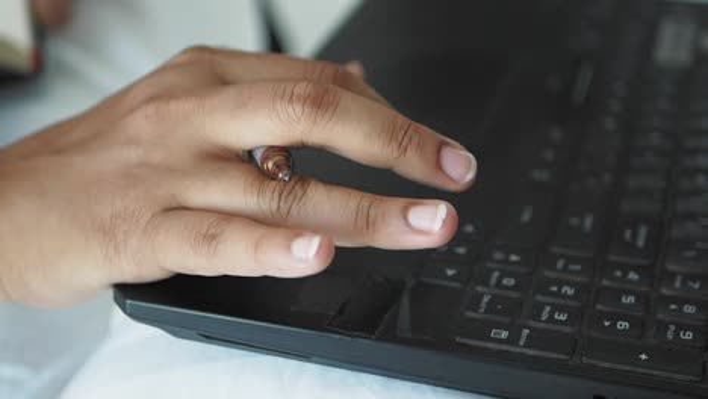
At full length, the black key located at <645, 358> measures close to 3.1 cm.
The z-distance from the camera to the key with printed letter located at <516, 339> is 39.5 cm.
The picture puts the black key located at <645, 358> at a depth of 38.5 cm.
